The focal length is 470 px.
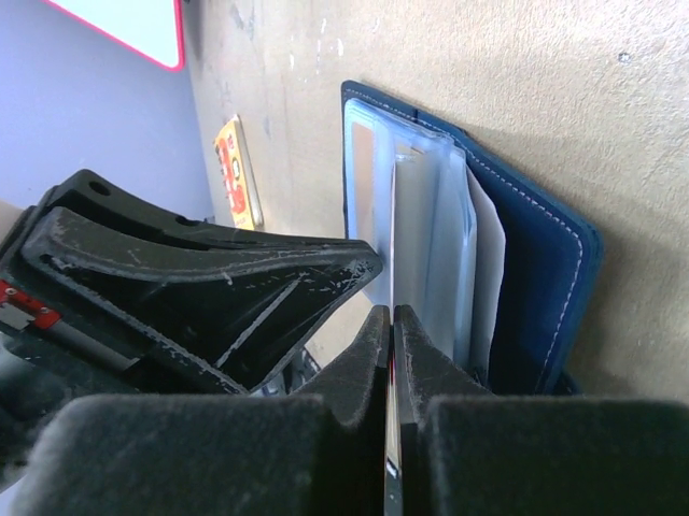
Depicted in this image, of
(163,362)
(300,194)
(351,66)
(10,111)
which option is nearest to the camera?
(163,362)

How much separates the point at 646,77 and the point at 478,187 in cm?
5.5

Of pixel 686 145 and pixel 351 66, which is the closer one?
pixel 686 145

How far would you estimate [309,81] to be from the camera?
10.63 inches

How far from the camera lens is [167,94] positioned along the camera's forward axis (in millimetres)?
676

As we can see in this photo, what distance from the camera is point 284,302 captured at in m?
0.197

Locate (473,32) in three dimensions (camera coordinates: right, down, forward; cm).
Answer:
(4.0, -7.0, 14.1)

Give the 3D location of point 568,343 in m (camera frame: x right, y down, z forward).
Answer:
(0.060, 0.023, 0.119)

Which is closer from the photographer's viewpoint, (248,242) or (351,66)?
(248,242)

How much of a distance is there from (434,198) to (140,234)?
11.1cm

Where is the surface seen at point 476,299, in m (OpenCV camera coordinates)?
(0.043, 0.013, 0.148)

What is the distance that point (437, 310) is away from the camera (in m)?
0.172

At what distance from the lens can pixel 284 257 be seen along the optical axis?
18.8cm

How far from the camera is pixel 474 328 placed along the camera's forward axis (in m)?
0.151

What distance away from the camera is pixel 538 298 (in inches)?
4.97

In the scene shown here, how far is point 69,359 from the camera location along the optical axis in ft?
0.528

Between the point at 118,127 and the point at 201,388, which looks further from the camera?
the point at 118,127

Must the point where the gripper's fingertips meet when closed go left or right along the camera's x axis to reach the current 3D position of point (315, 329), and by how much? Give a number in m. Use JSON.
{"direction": "left", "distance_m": 0.027}

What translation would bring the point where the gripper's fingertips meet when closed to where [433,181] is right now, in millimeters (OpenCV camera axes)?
(16, -44, 12)

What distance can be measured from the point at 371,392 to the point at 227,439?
0.158 feet

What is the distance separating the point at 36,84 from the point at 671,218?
718mm

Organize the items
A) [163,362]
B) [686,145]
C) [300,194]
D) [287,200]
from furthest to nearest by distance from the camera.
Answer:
[287,200] → [300,194] → [163,362] → [686,145]

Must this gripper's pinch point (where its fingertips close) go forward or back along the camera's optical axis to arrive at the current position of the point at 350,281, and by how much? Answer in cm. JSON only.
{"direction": "forward", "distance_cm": 5.3}

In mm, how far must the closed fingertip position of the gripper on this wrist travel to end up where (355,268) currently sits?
54

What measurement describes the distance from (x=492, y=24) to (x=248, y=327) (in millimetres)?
142

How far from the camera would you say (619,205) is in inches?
4.20

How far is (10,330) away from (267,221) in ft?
0.933
